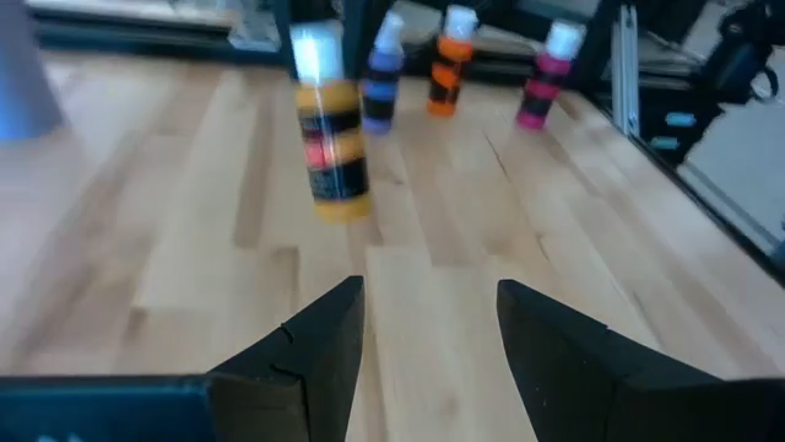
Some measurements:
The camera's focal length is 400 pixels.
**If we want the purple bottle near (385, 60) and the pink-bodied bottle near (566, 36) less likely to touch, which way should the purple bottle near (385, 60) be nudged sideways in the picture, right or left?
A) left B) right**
A) left

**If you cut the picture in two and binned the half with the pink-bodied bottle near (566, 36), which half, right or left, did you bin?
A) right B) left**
A) right

